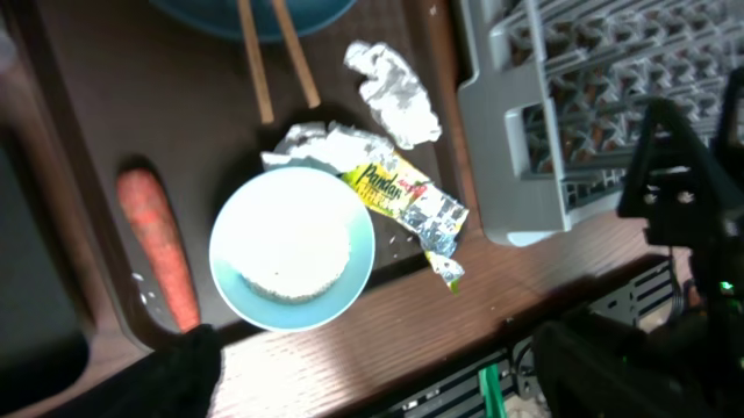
(1) How far is the brown tray at (x=116, y=94) from the tool's pointing line, up or down, in the wrist camera image? No need to be exact.
Solution: 3 cm up
(2) left shift needed to align gripper with the smooth orange carrot at (x=157, y=243)?
Solution: yes
(3) right of the claw: the brown tray at (x=116, y=94)?
Solution: no
(4) Tell me the sideways offset of the crinkled wrapper at (x=406, y=203) relative to the end effector. No need to be exact.
Solution: 3 cm to the right
